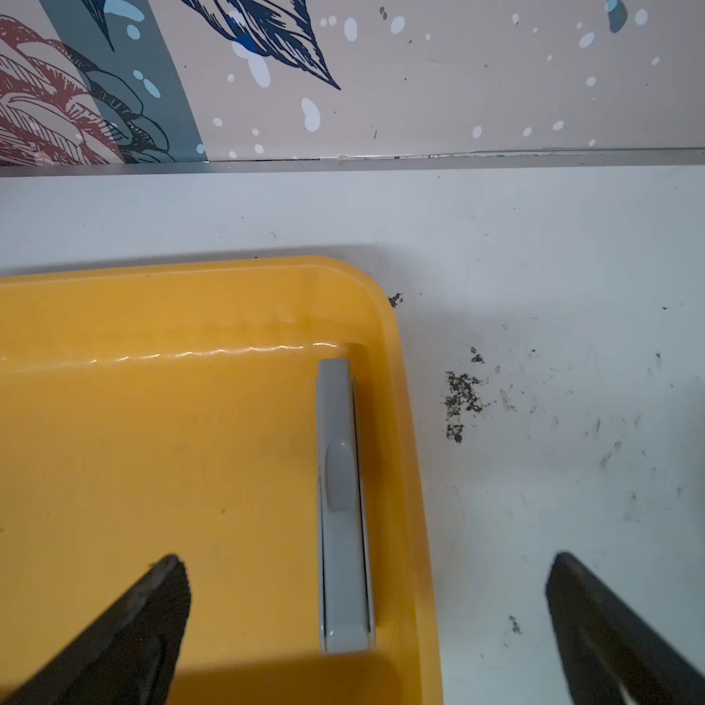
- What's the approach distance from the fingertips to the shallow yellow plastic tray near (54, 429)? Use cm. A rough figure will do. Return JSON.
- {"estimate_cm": 15}
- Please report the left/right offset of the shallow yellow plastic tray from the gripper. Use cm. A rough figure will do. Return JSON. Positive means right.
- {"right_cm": -21}
